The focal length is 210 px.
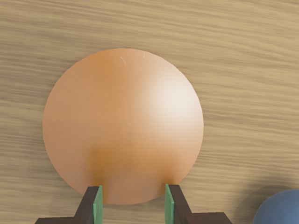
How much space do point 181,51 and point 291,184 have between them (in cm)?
11.6

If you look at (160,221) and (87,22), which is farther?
(160,221)

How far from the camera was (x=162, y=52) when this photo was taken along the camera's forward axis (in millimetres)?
126

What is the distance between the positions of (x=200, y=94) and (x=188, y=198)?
0.225 feet

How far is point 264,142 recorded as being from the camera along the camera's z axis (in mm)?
139

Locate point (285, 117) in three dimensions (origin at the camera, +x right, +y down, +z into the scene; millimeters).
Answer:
(88, 4, 138)

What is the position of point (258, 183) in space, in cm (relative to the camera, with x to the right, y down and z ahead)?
(7.2, 4.7, 14.3)

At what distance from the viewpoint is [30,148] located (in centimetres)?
12.8

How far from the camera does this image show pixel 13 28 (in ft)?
0.388

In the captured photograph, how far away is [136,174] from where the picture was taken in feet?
0.430

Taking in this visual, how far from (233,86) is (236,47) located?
2.4 cm

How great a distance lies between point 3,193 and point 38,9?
110mm

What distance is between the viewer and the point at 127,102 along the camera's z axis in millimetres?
125

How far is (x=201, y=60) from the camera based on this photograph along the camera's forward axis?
0.421 feet

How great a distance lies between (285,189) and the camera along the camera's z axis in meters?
0.145

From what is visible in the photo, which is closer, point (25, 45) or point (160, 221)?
point (25, 45)

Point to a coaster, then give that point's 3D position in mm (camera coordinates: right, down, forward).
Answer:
[123, 125], at (-16, 8, 126)
